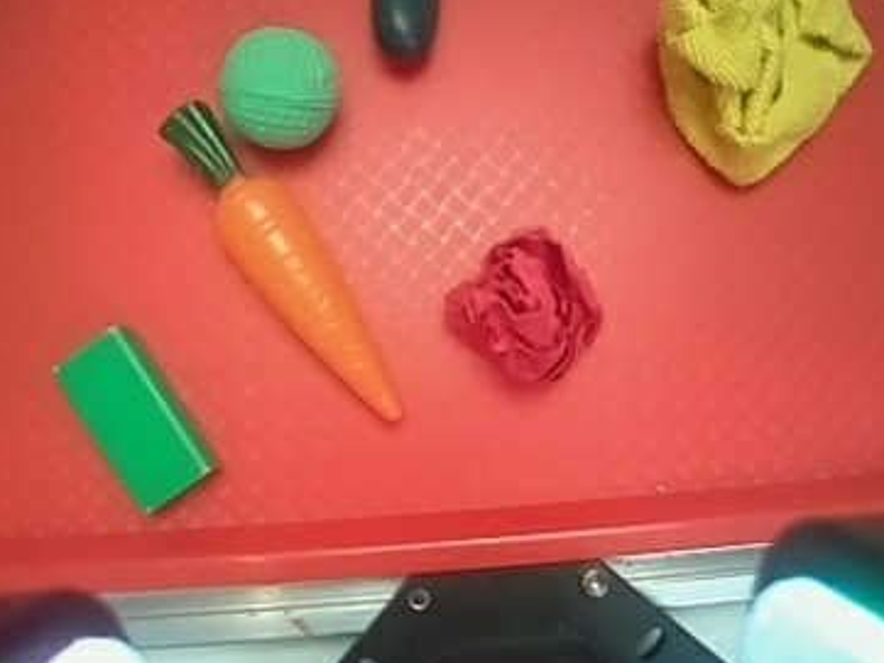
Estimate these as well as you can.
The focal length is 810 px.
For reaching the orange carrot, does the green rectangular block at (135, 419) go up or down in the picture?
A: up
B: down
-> A
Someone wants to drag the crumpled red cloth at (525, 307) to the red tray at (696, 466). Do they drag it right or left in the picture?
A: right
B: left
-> A
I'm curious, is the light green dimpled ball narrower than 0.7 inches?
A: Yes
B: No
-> B
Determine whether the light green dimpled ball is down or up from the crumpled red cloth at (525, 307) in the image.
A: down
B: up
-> B
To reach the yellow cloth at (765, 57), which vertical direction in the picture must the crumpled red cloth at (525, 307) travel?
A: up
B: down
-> A
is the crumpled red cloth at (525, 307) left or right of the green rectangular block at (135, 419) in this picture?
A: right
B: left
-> A
